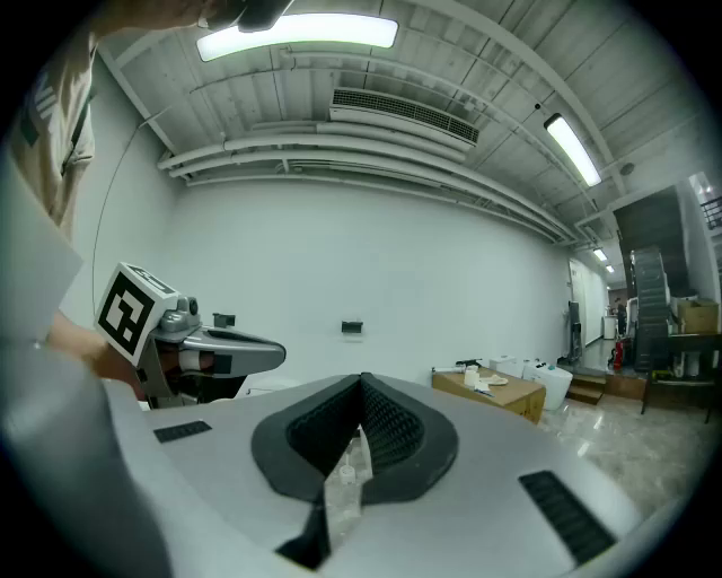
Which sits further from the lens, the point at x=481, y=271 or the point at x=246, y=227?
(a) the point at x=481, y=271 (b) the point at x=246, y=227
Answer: (a) the point at x=481, y=271
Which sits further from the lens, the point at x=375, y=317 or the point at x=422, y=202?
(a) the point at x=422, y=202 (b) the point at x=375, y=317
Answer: (a) the point at x=422, y=202
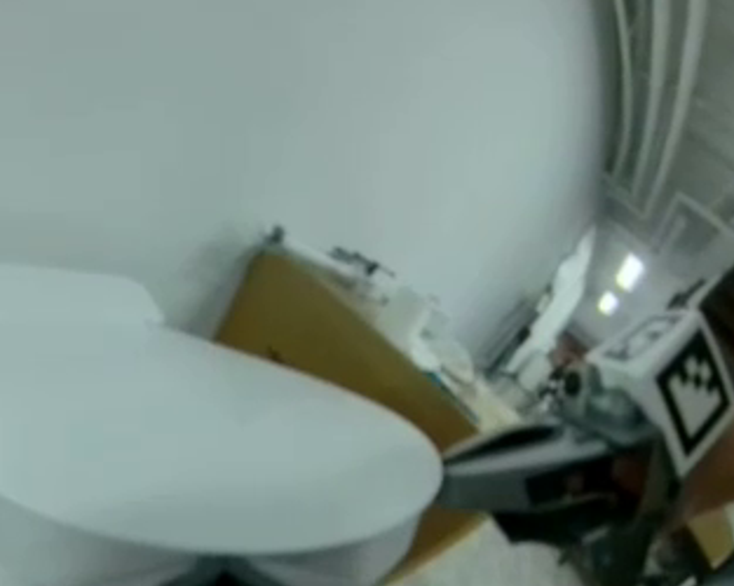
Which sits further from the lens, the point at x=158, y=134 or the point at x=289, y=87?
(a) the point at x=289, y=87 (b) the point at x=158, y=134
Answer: (a) the point at x=289, y=87
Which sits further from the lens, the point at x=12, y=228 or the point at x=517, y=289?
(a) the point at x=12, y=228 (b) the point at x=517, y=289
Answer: (b) the point at x=517, y=289
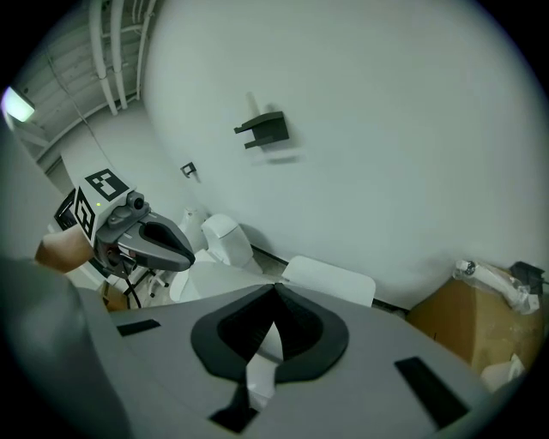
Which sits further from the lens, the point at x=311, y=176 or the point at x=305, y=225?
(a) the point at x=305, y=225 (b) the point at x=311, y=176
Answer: (a) the point at x=305, y=225
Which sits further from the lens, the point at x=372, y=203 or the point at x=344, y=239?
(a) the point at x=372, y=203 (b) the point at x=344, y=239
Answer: (b) the point at x=344, y=239
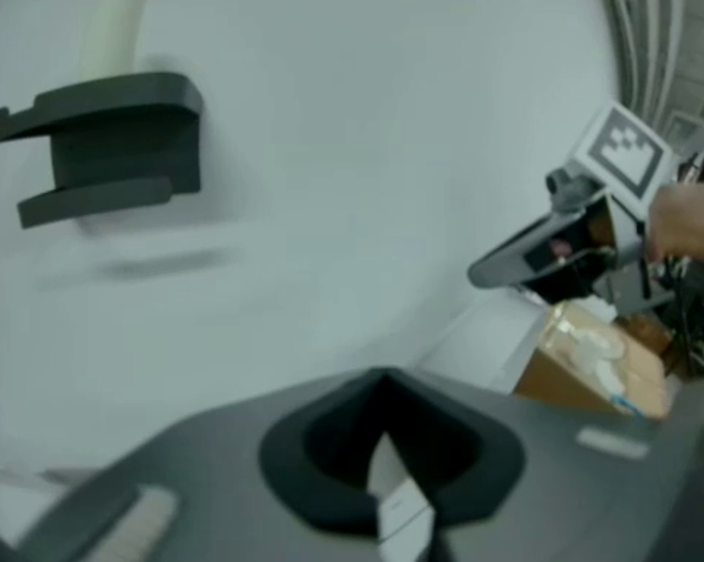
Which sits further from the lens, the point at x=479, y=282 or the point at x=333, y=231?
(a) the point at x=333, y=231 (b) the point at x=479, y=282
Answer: (a) the point at x=333, y=231
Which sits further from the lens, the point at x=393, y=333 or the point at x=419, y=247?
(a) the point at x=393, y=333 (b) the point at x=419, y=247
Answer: (a) the point at x=393, y=333
